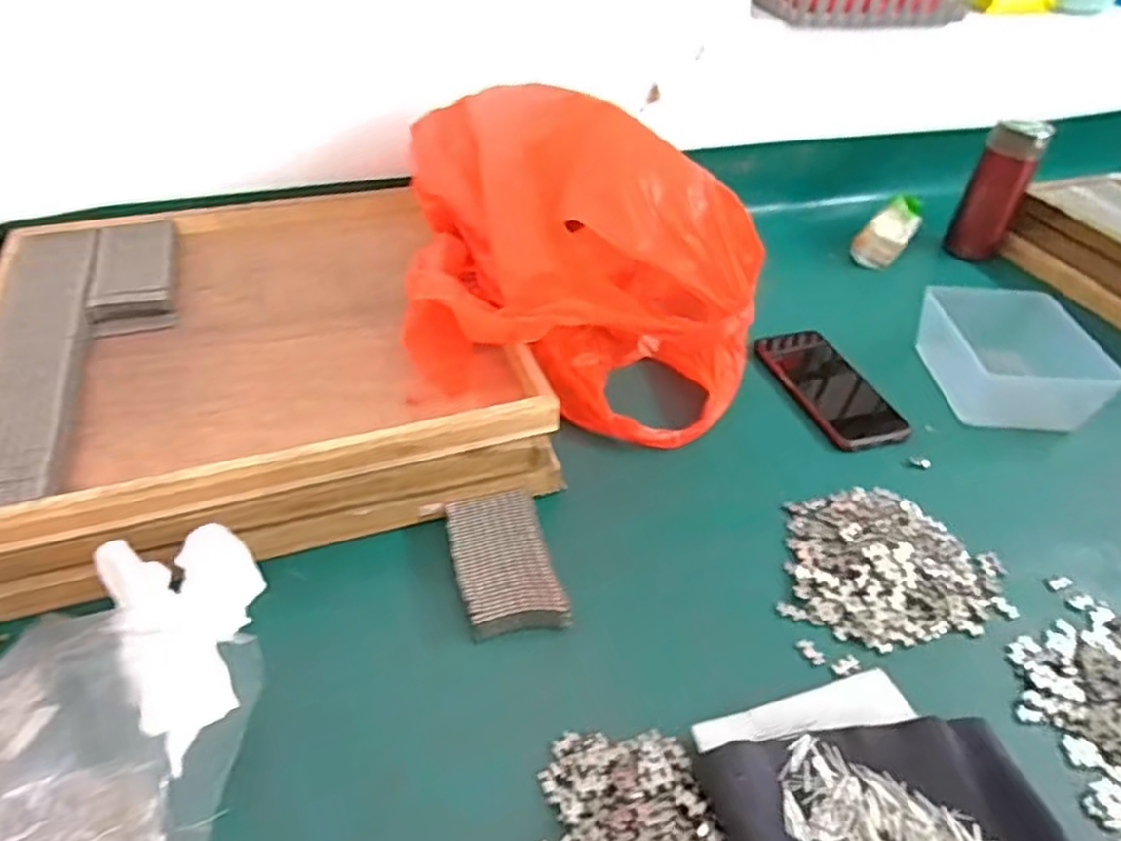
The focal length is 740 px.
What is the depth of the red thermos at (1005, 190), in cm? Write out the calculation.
Opposite edges: (1027, 121), (962, 260)
Physical size across the view ≈ 18.8 cm
Size in pixels = sqrt((1027 - 962)^2 + (260 - 121)^2) = 153 px
Distance from the camera = focal length * physical size / size in pixels = 740 * 18.8 / 153 = 90.9 cm
